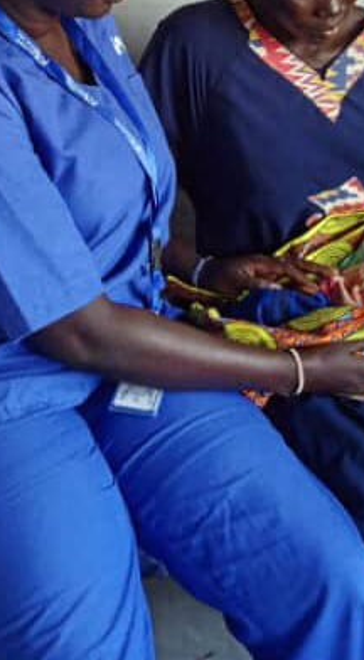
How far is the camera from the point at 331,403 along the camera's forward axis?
1.71 metres

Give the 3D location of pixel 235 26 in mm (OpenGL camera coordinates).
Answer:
(88, 506, -1927)

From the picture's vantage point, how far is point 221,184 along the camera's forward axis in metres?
1.98

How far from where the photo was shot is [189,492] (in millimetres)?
1540

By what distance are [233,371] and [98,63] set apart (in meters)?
0.49

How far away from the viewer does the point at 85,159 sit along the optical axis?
1.56 metres

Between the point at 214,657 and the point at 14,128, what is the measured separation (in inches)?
45.1

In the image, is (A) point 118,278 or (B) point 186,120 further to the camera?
(B) point 186,120

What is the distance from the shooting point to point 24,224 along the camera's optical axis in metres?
1.42

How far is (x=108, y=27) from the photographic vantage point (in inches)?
70.3

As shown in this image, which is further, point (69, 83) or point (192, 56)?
point (192, 56)

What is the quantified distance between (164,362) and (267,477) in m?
0.20

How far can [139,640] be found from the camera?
4.78 ft

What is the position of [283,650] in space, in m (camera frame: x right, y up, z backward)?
(0.13, -0.40, -1.50)

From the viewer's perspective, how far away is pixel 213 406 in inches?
64.6

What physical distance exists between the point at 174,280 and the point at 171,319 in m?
0.25

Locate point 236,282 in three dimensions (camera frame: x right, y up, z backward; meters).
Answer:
(0.09, 0.08, -1.90)

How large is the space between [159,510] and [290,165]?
2.19 feet

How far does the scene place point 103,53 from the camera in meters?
1.71

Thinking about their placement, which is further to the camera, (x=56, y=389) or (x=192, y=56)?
(x=192, y=56)

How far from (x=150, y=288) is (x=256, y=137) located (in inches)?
14.4
